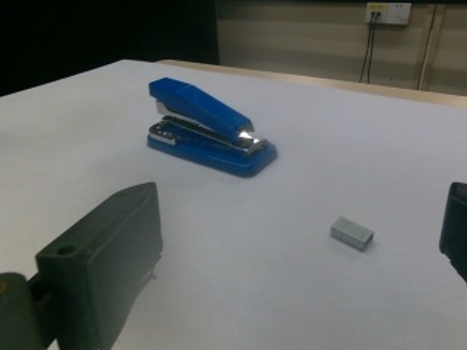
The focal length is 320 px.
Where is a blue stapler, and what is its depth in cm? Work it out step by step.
Location: (202, 133)
Endpoints: (199, 162), (219, 101)
Apparent span = √((219 − 199)² + (162 − 101)²) = 64 px
Actual span ≈ 5.7 cm
Depth = focal length × actual span / apparent span = 320 × 5.7 / 64 = 28.5 cm
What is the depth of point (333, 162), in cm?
27.8
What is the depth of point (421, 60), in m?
1.348
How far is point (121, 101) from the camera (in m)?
0.435
